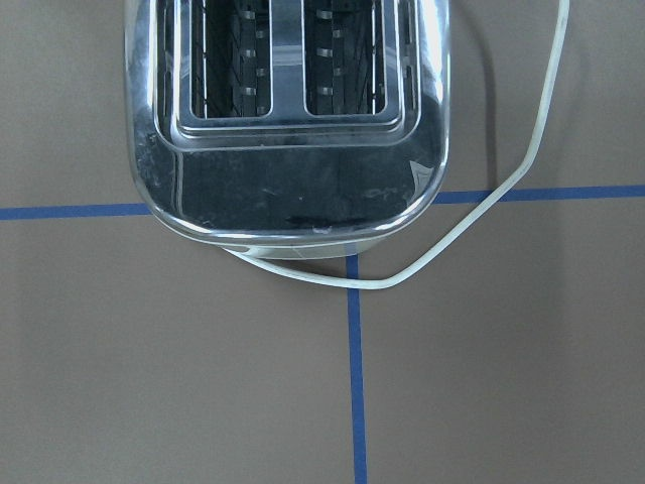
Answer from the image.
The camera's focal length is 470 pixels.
depth of the chrome toaster at pixel (286, 111)
A. 8.5 inches
B. 17.0 inches
C. 4.3 inches
A. 8.5 inches
Of the surface at (153, 23) and the surface at (205, 449), which lies nearer to the camera?
A. the surface at (153, 23)
B. the surface at (205, 449)
A. the surface at (153, 23)
Find the depth of the surface at (386, 313).
A. 7.8 inches
B. 15.5 inches
C. 2.0 inches
D. 4.0 inches
B. 15.5 inches
At what distance from the camera does the surface at (625, 277) appear?
A. 15.5 inches
B. 63.7 inches
C. 7.6 inches
D. 31.4 inches
A. 15.5 inches
The surface at (590, 96) is how far from the camera?
A. 15.9 inches
B. 7.9 inches
A. 15.9 inches
Would you say the surface at (552, 294) sits under 30 inches away from the camera?
A. No
B. Yes
B. Yes
Say whether the surface at (415, 401) is located less than 8.4 inches from the camera that shot this.
A. Yes
B. No
B. No
